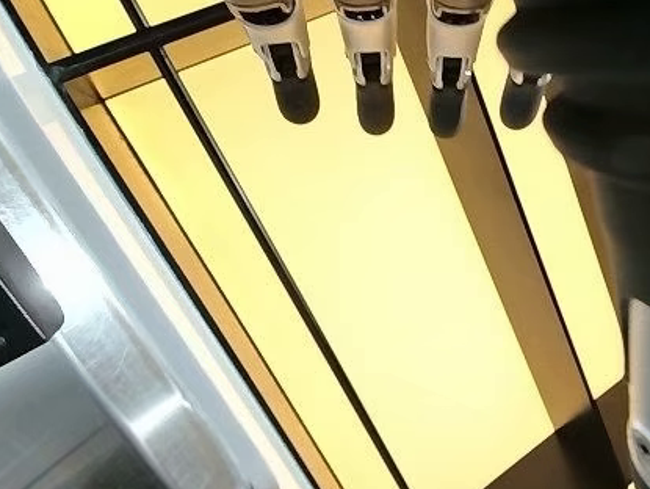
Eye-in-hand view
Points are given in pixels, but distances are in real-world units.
How far are the spot at [631, 74] and the spot at [625, 311] from each other? Answer in a sentence.
The spot at [631, 74] and the spot at [625, 311] sit about 3.6 cm from each other.
Farther one, the spot at [630, 229] or the spot at [198, 450]? Answer in a sentence.
Between the spot at [630, 229] and the spot at [198, 450], the object deeper in the scene is the spot at [198, 450].
How much distance separates the camera from the spot at [635, 334]? Answer in a sentence.
The camera sees the spot at [635, 334] at a depth of 6.9 cm.
If you measured straight from the spot at [198, 450] to the spot at [43, 439] with a ruler, what would you get? Answer in a sentence.
The Euclidean distance from the spot at [198, 450] to the spot at [43, 439] measures 5.1 cm.
Distance of the spot at [635, 334] relative to the spot at [630, 229]? Answer in a sentence.
A straight line from the spot at [630, 229] to the spot at [635, 334] would be 1.7 cm long.
